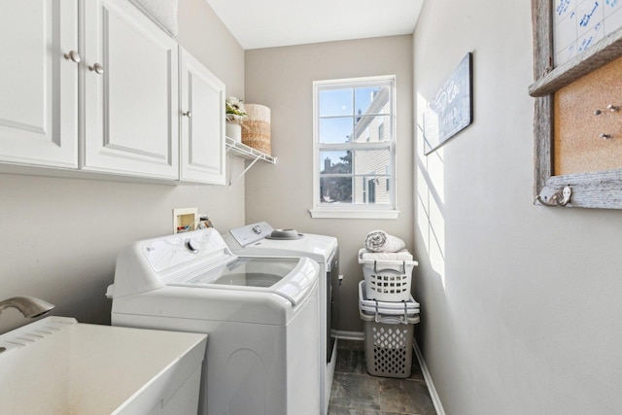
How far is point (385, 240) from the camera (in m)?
2.385
